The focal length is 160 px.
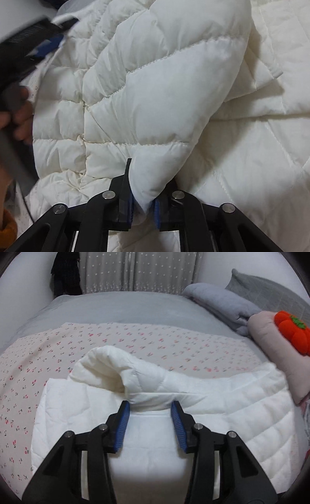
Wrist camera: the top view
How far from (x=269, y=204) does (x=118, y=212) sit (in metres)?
0.095

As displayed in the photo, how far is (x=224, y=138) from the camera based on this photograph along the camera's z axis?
0.109 metres

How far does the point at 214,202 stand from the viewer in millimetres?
99

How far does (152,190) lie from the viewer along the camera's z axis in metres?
0.081

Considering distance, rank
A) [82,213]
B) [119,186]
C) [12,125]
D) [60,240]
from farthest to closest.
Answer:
1. [12,125]
2. [119,186]
3. [82,213]
4. [60,240]

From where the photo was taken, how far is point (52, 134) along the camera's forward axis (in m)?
0.148

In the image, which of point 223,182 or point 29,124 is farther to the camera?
point 29,124

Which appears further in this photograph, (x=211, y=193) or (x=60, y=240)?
(x=211, y=193)

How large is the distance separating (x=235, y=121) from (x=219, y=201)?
0.187 ft

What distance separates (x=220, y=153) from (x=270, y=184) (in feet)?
0.146

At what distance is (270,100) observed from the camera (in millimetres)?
87

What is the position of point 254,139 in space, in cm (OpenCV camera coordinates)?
(7.0, 0.9, 9.9)

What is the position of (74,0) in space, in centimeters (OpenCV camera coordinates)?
(-67.1, -107.2, 96.0)

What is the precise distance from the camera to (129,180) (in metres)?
0.092

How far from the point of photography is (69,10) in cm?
87.2

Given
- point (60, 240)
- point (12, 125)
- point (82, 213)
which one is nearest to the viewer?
point (60, 240)

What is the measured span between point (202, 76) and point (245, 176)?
77 millimetres

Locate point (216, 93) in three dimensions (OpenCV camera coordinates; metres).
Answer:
(0.026, -0.013, 0.065)

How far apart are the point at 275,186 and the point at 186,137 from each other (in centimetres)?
7.6

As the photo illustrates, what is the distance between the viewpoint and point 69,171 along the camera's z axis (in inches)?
5.69

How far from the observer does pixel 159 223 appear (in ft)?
0.224

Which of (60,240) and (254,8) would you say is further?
(254,8)

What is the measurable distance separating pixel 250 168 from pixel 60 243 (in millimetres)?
115
